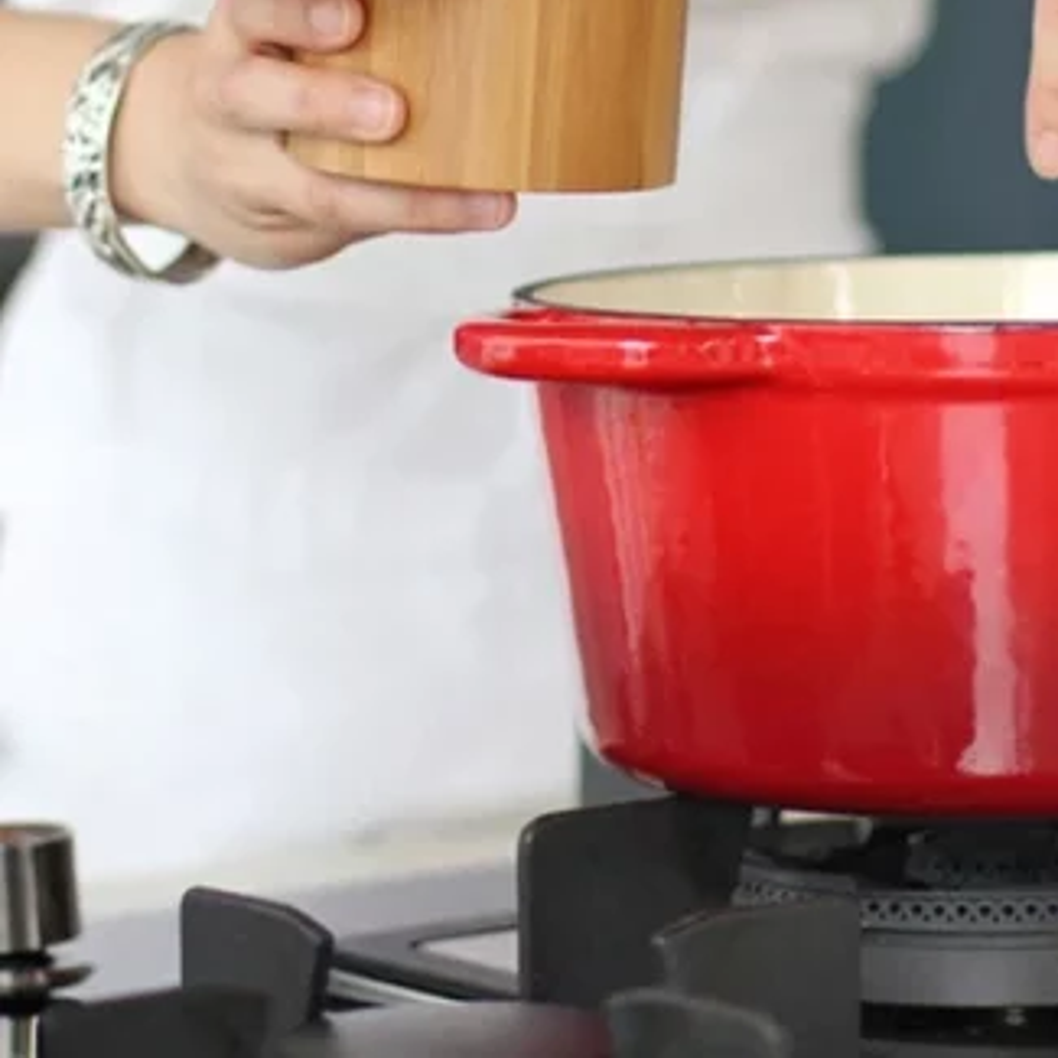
Of the silver bracelet at (96,157) and the red cast iron pot at (1023,519), the lower depth value goes to the red cast iron pot.
From the lens, the point at (659,411) is about 1.18m away.
From the lens, the point at (958,288) is about 1.35m away.
The distance from the red cast iron pot at (1023,519) to the silver bracelet at (96,157) is 0.34m.
